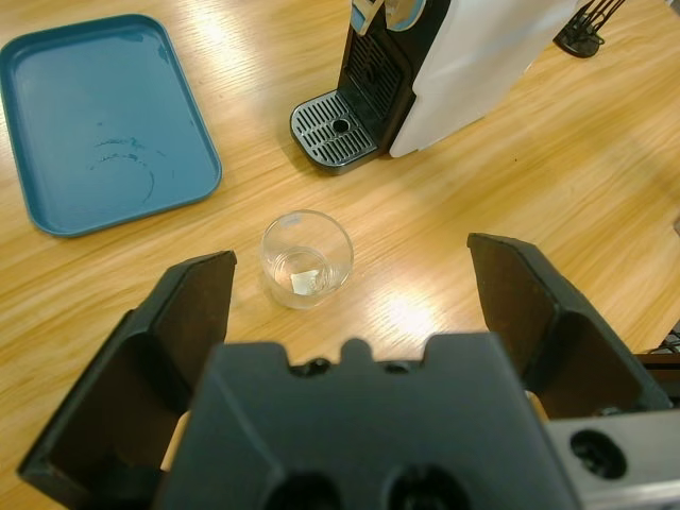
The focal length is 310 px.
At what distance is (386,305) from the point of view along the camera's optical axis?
1.094 feet

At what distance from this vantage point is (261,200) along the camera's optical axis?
1.089 ft

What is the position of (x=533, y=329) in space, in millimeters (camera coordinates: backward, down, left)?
(-82, 14, -49)

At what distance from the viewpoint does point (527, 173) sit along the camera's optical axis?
422 millimetres

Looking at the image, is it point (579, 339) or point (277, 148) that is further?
point (277, 148)

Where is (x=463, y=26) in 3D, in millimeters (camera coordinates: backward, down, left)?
(-220, -176, -82)

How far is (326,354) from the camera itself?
309 mm

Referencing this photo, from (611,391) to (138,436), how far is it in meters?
0.104

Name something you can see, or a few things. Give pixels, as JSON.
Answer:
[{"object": "glass cup", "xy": [306, 258]}]

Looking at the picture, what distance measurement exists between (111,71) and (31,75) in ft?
0.255

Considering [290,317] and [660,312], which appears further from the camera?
[660,312]

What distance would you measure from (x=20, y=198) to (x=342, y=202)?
30.3 centimetres

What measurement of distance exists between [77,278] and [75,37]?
0.271 metres

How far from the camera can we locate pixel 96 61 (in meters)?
0.327

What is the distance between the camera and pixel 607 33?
1.805 ft

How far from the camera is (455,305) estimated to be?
0.351 metres

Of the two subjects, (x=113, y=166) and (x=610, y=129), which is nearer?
(x=113, y=166)

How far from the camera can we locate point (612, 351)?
6.5cm
